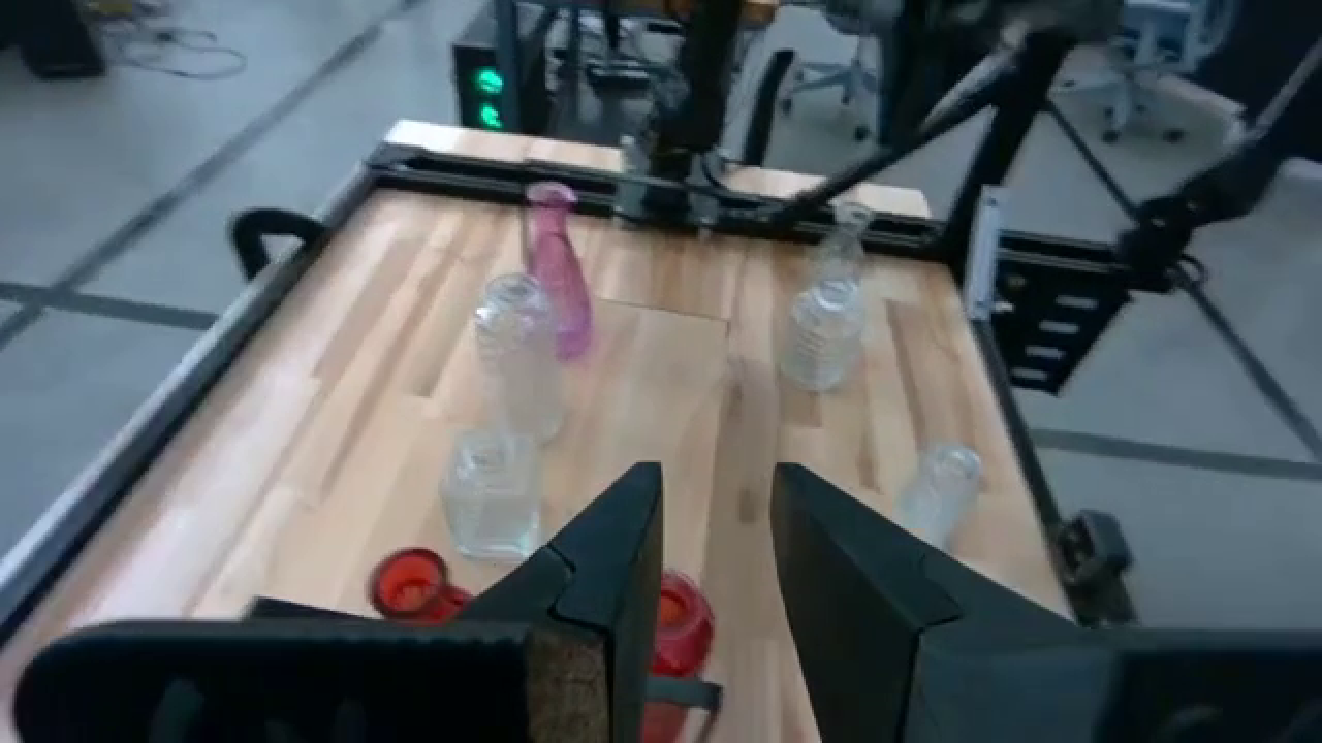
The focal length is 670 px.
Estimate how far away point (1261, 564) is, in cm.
160.0
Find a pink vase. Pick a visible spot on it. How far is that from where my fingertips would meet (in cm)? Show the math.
Where the fingertips would meet: at (727, 494), depth ≈ 11.0 cm
Pink vase: at (552, 259), depth ≈ 54.2 cm
Ahead = object depth - fingertip depth = 54.2 - 11.0 = 43.2 cm
Right of the fingertips ≈ -10.1 cm
Down from the fingertips ≈ -11.5 cm
Total distance = √(ahead² + right² + down²) = √(43.2² + (-10.1)² + (-11.5)²) = 45.8 cm
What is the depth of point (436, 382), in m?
0.616
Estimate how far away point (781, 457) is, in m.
0.592
